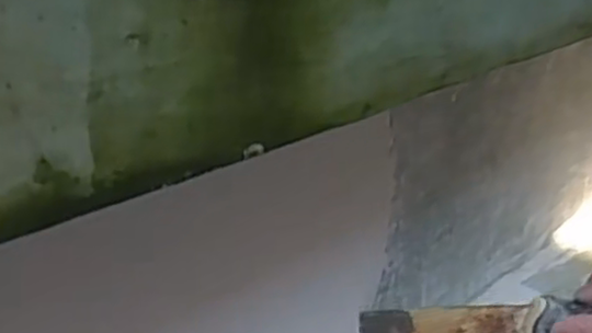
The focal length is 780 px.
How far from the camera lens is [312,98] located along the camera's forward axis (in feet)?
0.57

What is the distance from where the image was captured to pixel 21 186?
134mm

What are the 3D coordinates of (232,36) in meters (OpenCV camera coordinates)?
(-0.012, -0.025, 0.156)

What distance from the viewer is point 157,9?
0.466 feet

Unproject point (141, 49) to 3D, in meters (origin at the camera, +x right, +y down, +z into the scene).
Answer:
(-0.027, -0.020, 0.142)

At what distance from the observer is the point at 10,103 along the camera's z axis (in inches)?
5.07

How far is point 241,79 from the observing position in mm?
160

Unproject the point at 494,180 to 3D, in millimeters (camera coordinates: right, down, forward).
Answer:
(118, 8, 452)

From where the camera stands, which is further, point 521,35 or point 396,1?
point 521,35

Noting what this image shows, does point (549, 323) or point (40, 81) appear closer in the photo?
point (40, 81)

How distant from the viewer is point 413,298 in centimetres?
42.2

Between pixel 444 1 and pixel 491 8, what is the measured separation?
0.079 ft

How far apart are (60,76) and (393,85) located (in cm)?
8.8

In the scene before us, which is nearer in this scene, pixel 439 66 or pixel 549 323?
pixel 439 66

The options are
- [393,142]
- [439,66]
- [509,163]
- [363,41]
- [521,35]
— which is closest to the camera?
[363,41]

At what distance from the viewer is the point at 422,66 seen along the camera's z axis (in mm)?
202

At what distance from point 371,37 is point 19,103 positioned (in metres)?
0.08

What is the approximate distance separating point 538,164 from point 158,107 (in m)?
0.38

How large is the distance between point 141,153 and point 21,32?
32 mm

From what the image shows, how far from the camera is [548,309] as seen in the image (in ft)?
1.25

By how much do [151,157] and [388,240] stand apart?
25.6 cm

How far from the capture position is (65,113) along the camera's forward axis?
13.6cm

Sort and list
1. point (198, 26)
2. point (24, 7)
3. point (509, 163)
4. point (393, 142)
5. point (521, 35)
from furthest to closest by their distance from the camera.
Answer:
point (509, 163) → point (393, 142) → point (521, 35) → point (198, 26) → point (24, 7)
